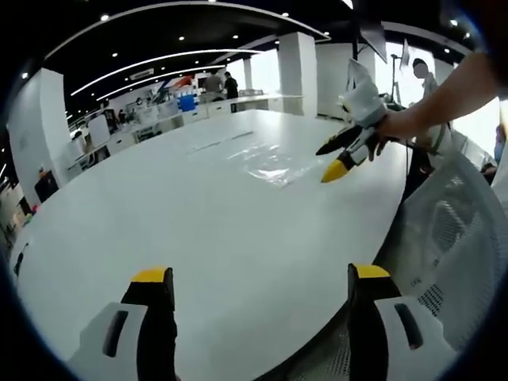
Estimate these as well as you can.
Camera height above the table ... 7.1 inches
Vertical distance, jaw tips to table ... 2.6 inches
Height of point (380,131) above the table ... 4.8 inches
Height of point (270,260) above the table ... 0.0 inches
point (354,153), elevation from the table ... 3.3 inches
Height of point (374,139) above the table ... 4.2 inches
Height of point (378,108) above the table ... 6.4 inches
